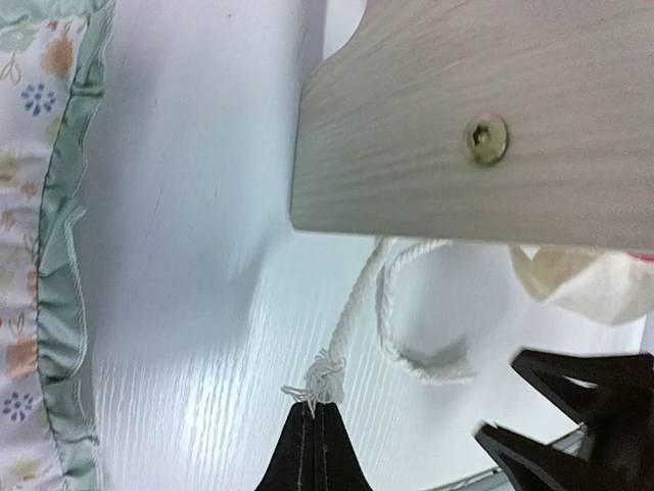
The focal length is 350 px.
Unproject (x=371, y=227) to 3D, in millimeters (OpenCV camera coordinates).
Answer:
(16, -3, 99)

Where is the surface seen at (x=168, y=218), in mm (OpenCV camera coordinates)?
(-61, -9, 133)

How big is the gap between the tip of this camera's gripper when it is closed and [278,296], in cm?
6.9

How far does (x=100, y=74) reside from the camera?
0.088 metres

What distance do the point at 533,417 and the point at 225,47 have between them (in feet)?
1.271

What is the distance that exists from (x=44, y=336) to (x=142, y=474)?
0.315 ft

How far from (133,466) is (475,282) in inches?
8.79

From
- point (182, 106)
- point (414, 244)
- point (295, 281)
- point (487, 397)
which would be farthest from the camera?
point (487, 397)

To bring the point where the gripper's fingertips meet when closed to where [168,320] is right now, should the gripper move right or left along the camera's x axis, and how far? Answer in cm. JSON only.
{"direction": "left", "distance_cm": 6.2}

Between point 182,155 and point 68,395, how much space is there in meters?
0.102

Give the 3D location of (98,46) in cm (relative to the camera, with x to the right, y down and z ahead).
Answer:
(-6.7, -5.9, 8.1)

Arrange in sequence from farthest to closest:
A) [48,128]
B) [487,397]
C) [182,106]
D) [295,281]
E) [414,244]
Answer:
[487,397], [414,244], [295,281], [182,106], [48,128]

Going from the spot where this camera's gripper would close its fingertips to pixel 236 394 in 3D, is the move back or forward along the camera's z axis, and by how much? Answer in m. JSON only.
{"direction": "forward", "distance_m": 0.054}

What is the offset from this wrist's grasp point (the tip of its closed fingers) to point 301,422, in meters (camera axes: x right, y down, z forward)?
(-0.004, -0.007, -0.014)

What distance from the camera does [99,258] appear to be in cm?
12.1

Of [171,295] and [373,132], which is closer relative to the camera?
[373,132]

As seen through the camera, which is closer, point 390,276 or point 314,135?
point 314,135

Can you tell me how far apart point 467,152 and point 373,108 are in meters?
0.042

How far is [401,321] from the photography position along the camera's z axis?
0.603ft

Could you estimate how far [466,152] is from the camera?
0.069 metres

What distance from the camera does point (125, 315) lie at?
12.6cm

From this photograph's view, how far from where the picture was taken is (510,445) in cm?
11.9

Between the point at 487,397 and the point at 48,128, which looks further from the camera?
the point at 487,397

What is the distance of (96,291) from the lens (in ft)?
0.398

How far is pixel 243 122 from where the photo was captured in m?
0.144

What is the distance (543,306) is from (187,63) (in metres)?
0.308

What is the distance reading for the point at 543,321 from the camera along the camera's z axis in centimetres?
25.3
